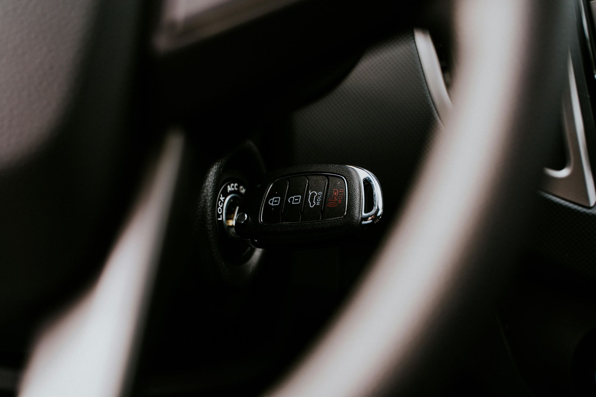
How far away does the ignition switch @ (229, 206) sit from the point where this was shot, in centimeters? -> 34.2 cm
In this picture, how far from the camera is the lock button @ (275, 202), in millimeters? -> 322 mm
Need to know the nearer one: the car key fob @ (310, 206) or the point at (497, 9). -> the point at (497, 9)
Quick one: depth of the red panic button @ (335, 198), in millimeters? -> 305 mm
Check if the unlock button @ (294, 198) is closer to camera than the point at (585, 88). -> yes
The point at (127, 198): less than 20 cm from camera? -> no
